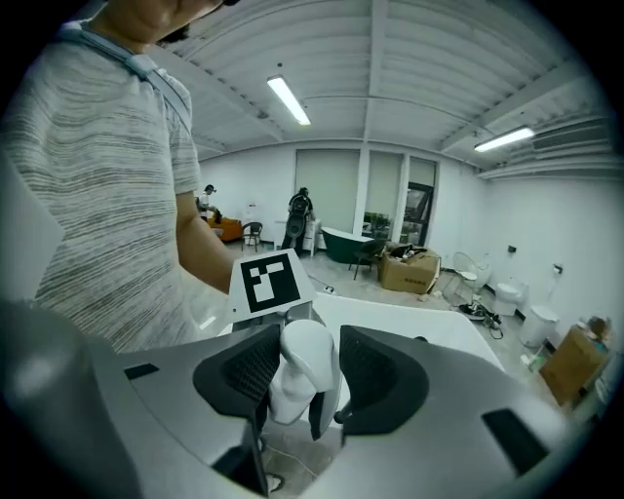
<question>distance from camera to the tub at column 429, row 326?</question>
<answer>30.3 in.</answer>
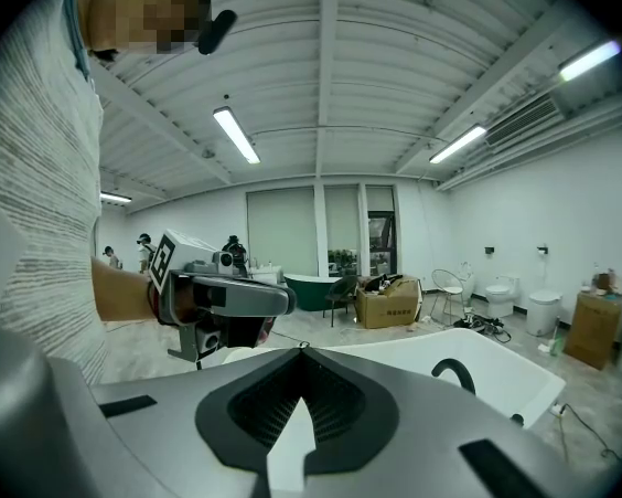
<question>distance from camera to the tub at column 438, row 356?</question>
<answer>28.8 in.</answer>
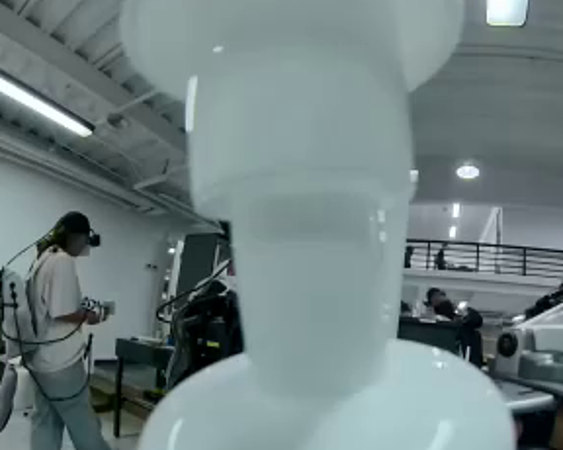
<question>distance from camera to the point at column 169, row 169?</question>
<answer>149.5 in.</answer>
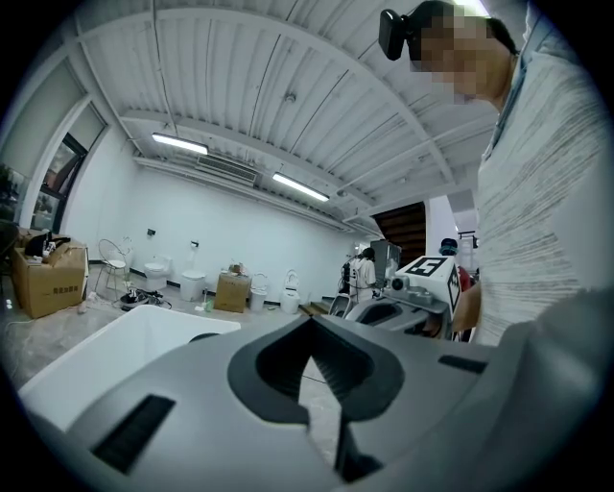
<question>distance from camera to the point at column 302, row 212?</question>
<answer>147.7 in.</answer>
